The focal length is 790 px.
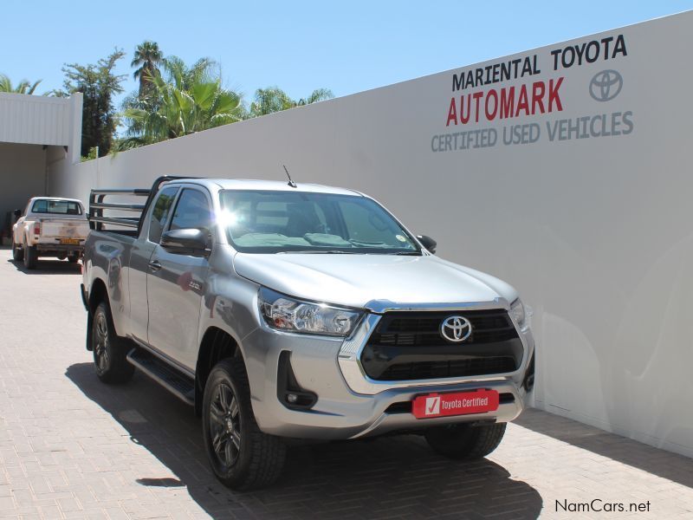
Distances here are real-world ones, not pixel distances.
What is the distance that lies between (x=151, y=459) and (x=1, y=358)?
3969mm

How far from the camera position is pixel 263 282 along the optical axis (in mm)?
4535

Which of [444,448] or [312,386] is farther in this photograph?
[444,448]

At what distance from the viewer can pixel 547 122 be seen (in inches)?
276

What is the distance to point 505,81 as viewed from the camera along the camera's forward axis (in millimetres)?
7520

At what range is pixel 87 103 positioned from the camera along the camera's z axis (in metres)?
46.6

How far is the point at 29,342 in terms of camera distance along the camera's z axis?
9.52m

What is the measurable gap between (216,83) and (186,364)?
1046 inches

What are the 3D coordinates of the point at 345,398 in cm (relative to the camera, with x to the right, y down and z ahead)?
(-1, 72, 415)

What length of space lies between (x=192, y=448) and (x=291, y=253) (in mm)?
1634

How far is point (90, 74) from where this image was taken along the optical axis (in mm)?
47094

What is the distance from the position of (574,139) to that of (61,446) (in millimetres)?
4710

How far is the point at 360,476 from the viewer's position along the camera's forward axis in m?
5.17

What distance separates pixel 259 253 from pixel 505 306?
159cm

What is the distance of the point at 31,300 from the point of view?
13.6m

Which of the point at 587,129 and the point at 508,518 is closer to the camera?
the point at 508,518

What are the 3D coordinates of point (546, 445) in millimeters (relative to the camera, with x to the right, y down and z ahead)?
(1508, 1403, 6000)

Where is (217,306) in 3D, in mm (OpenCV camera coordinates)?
(-787, 283, 4859)

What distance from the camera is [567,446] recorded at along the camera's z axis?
6.00 meters

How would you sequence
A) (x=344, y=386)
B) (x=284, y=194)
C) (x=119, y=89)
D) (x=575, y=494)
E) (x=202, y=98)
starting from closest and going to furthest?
1. (x=344, y=386)
2. (x=575, y=494)
3. (x=284, y=194)
4. (x=202, y=98)
5. (x=119, y=89)

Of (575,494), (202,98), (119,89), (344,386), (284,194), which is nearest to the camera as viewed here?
(344,386)

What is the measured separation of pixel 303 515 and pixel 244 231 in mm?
1938

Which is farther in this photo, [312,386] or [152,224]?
[152,224]
